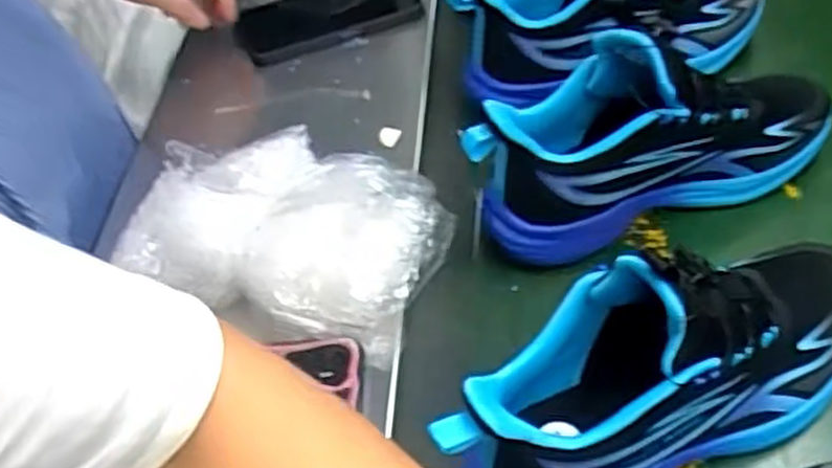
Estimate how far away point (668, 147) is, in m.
0.530
